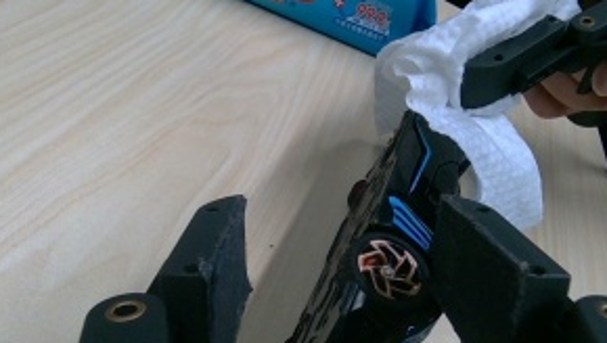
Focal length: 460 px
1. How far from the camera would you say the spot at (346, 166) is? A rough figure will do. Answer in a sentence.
The range from the camera to the spot at (346, 166) is 0.23m.
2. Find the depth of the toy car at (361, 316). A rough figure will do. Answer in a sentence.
The toy car at (361, 316) sits 0.09m from the camera.
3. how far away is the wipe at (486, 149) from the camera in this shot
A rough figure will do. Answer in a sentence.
The wipe at (486, 149) lies at roughly 0.15m from the camera.
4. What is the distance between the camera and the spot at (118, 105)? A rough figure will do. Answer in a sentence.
The camera is separated from the spot at (118, 105) by 0.21m.
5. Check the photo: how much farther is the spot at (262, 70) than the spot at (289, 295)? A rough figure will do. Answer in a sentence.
The depth gap between the spot at (289, 295) and the farther spot at (262, 70) is 0.10m.
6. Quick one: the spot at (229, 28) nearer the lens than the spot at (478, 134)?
no
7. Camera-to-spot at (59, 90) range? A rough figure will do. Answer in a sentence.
The scene depth at the spot at (59, 90) is 0.20m.
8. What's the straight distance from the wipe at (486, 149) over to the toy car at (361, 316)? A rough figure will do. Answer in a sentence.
The actual distance between the wipe at (486, 149) and the toy car at (361, 316) is close to 0.09m.
